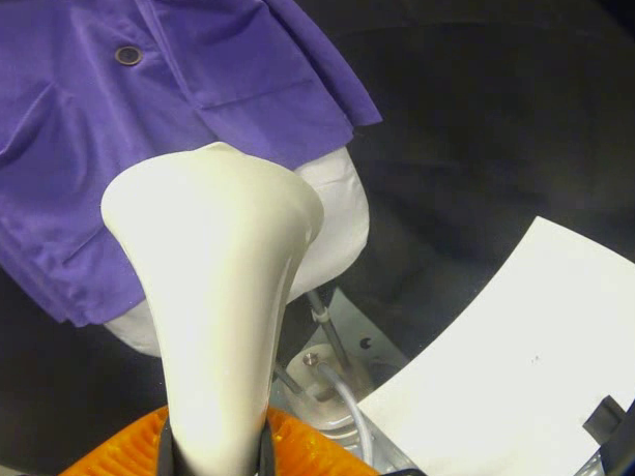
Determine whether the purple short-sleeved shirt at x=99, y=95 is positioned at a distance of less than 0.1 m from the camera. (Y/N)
N
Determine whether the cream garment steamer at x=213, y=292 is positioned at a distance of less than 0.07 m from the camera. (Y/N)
N
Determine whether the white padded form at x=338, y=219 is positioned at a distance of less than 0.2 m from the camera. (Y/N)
N
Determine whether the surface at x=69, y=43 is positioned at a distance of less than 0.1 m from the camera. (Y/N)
N
